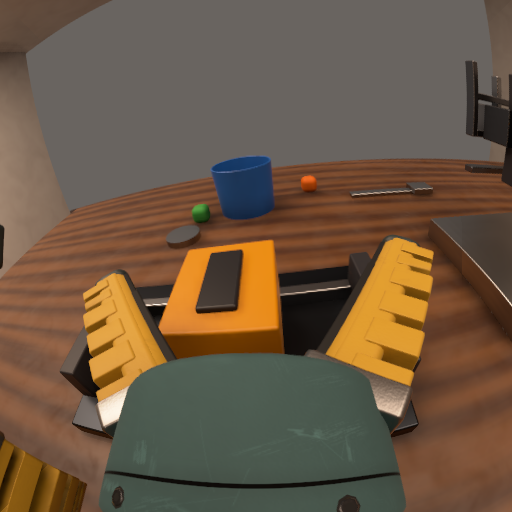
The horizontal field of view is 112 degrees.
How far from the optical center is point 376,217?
37.8cm

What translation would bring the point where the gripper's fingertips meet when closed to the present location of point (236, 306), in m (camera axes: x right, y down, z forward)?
(-0.010, 0.017, 0.026)

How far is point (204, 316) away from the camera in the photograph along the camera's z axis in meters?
0.144

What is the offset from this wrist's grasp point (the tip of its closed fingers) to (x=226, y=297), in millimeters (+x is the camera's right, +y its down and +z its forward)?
(-16, 13, 31)

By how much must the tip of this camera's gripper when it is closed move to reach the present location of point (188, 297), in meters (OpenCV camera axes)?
(-0.041, 0.015, 0.042)

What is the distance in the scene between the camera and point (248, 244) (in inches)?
7.98

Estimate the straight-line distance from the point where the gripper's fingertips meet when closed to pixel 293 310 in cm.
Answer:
12.3

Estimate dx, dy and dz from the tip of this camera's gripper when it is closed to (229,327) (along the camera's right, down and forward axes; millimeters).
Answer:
(-13, 27, 17)

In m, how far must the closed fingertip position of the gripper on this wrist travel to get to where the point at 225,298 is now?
0.037

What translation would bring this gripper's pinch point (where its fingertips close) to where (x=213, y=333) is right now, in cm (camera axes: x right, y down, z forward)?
(-2.1, 3.0, 1.6)

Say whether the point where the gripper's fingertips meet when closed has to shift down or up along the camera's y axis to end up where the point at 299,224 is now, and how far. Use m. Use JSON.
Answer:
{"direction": "up", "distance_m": 0.059}

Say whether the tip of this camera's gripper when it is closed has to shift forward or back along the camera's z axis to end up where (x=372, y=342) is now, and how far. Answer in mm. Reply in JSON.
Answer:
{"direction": "back", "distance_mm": 57}

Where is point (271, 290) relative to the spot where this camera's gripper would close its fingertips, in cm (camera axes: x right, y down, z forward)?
(1.0, 0.9, 3.6)

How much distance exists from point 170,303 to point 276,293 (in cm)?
6.6

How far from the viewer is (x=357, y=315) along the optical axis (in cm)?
7.0

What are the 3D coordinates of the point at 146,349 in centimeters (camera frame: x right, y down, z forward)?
(-3.2, 2.8, 7.0)

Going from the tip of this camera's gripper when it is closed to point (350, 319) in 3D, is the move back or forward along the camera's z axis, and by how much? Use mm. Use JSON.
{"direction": "back", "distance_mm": 48}

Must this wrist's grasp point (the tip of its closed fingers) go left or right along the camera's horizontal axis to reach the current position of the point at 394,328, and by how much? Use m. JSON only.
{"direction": "right", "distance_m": 0.038}

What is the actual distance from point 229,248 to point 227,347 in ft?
0.277

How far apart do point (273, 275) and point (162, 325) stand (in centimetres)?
7.5
